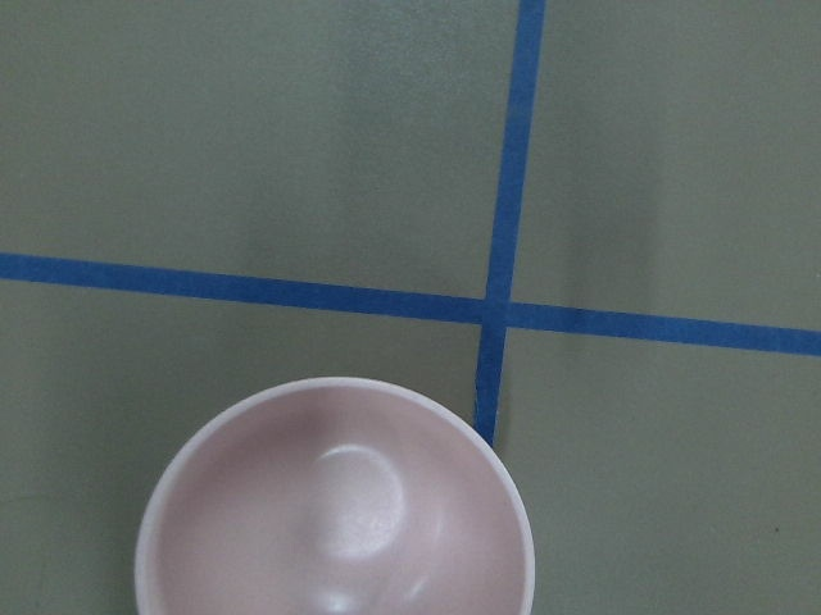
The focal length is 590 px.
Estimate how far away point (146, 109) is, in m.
0.230
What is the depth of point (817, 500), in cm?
25.0
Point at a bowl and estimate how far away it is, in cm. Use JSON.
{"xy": [331, 496], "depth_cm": 22.8}
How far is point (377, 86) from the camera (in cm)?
23.2
